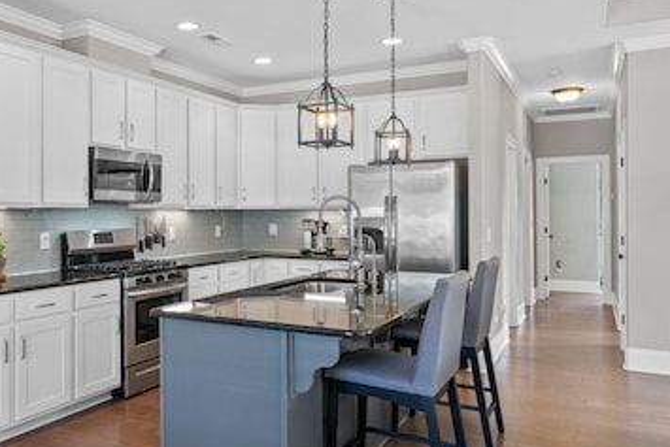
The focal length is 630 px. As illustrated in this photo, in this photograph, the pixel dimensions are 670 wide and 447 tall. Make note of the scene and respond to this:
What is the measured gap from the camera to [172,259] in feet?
17.9

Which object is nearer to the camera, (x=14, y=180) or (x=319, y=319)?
(x=319, y=319)

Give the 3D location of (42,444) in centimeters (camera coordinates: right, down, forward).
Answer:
(-165, 125, 338)

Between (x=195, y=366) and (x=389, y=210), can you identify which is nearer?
(x=195, y=366)

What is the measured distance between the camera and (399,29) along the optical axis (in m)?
4.81

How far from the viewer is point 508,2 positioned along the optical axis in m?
4.33

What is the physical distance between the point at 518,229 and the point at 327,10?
4.45 meters

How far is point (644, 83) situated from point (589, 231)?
5.45 meters

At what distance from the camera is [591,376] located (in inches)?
209

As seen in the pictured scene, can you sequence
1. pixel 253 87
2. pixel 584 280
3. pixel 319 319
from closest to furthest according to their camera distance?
1. pixel 319 319
2. pixel 253 87
3. pixel 584 280

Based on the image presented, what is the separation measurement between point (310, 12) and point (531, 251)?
554cm

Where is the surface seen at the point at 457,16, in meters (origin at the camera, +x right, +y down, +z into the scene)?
(0.82, -1.43, 4.53)

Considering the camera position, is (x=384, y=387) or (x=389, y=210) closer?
(x=384, y=387)

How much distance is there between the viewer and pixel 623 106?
599 cm

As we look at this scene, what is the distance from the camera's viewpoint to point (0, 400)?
324 cm

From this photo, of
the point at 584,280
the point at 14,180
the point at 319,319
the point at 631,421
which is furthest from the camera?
the point at 584,280

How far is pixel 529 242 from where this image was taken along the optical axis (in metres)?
8.63

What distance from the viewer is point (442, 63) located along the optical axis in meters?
5.90

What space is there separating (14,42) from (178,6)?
108 centimetres

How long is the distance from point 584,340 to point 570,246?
4.16 metres

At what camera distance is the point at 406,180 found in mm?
5451

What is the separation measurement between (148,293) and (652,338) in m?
3.98

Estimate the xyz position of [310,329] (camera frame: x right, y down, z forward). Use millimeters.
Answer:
(-99, 387, 2348)
